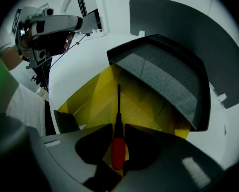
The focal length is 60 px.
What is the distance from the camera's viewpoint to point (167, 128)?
0.10 meters

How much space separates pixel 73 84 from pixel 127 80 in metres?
0.18

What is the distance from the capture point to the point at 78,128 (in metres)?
0.12

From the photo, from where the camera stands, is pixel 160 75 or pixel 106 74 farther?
pixel 106 74

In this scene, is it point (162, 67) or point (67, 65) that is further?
point (67, 65)

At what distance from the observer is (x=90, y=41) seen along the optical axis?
0.35 metres

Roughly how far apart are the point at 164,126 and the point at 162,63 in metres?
0.13

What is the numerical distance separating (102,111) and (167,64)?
17.3 centimetres

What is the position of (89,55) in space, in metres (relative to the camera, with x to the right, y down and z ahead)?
(-0.142, -0.193, 0.243)

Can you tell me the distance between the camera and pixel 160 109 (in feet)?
0.39

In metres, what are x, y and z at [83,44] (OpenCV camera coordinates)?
(-0.291, -0.413, 0.352)

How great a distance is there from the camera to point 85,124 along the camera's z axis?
4.77 inches

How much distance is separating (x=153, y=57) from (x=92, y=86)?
0.15m

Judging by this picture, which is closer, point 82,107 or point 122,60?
point 122,60

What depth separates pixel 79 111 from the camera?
0.13 m

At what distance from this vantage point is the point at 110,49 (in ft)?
0.32

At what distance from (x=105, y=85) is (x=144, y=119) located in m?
0.12

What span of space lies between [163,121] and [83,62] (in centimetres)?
34.6

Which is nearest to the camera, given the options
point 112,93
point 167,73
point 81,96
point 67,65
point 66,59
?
point 167,73

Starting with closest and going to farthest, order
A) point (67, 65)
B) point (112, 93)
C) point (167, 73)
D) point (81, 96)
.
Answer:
point (167, 73) → point (81, 96) → point (112, 93) → point (67, 65)

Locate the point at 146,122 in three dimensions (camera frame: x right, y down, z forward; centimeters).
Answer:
(5.6, 5.4, 11.2)

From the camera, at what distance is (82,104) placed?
13.6cm

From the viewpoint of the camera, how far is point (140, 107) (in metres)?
0.13
